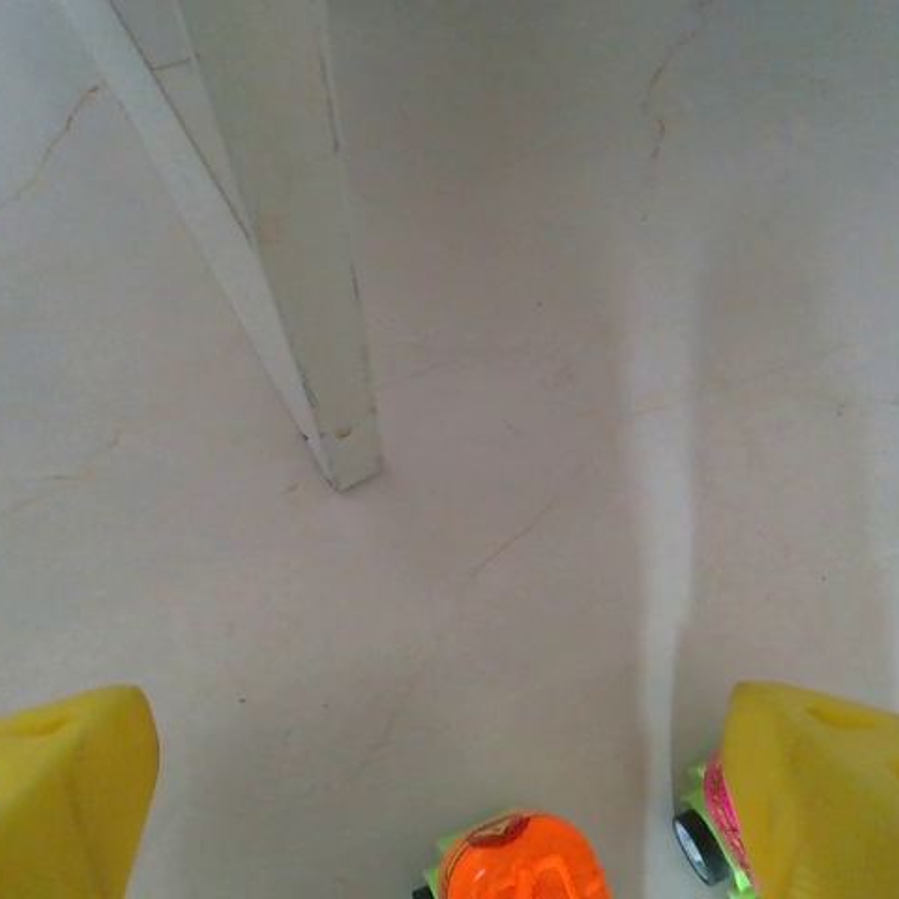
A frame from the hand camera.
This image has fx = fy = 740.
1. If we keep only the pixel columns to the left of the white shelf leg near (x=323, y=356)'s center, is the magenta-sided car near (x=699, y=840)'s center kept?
No
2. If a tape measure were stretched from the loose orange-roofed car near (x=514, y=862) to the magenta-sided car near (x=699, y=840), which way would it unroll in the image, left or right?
Right
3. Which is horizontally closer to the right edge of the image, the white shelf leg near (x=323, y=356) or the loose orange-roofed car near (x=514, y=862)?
The loose orange-roofed car
